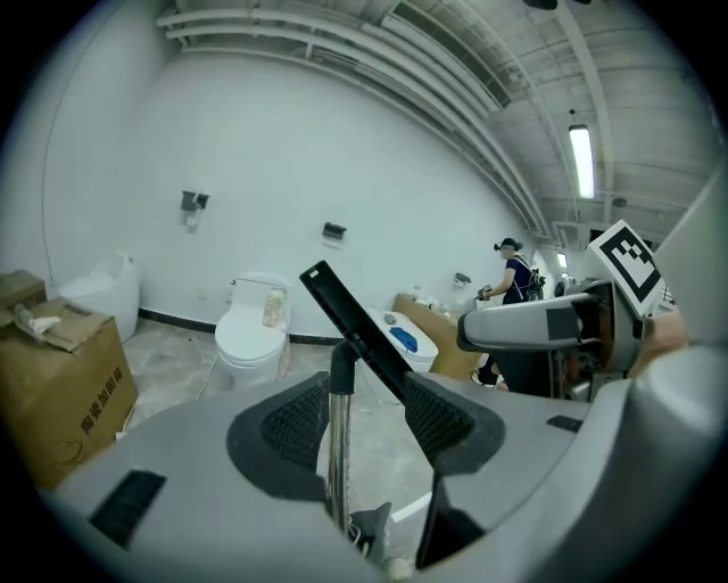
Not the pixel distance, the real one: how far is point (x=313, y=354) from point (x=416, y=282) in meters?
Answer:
1.25 m.
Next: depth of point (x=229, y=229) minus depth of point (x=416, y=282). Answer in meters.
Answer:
-0.77 m.
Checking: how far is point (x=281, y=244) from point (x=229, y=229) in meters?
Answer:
0.42 m.
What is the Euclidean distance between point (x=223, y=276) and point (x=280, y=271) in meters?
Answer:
0.46 m.
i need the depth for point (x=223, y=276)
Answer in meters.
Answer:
1.10 m.
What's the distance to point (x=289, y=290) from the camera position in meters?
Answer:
1.07 m.
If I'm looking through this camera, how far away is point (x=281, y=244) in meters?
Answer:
1.22 m.
